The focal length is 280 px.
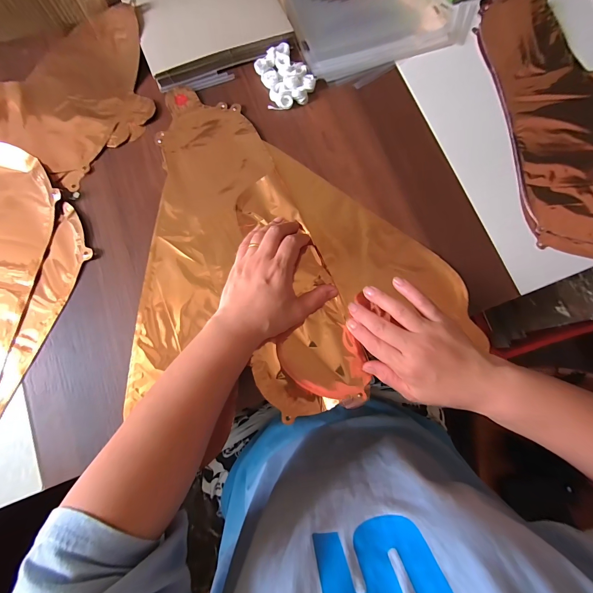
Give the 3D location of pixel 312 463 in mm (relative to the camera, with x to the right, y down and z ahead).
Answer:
(20, 201, 333)

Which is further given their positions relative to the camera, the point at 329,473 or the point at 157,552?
the point at 329,473

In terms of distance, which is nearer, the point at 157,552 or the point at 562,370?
the point at 157,552

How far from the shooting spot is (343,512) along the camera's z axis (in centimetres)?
22.8

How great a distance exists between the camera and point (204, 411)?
0.821 feet

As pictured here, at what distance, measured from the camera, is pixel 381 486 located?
24.6 cm

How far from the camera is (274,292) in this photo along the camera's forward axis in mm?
278

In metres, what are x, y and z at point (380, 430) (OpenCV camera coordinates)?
(0.117, 0.186, 0.385)

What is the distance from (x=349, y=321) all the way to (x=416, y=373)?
0.088 metres

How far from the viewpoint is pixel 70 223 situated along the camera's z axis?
33.3 cm

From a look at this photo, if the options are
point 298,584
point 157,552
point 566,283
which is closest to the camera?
point 298,584

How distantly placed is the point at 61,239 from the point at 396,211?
1.338 feet

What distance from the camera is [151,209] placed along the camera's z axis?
0.344 metres

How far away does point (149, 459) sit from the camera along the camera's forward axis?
0.209 meters

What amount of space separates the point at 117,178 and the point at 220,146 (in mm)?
136

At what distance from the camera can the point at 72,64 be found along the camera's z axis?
389mm

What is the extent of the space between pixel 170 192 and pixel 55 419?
28.4 cm

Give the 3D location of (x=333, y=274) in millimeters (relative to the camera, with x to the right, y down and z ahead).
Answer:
(44, -26, 332)

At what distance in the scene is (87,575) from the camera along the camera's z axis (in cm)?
17.0

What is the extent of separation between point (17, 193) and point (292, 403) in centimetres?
41.7

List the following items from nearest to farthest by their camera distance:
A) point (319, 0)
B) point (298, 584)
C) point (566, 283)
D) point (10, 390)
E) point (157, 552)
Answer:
point (298, 584), point (157, 552), point (10, 390), point (319, 0), point (566, 283)

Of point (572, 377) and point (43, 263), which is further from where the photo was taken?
point (572, 377)

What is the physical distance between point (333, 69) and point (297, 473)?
523mm
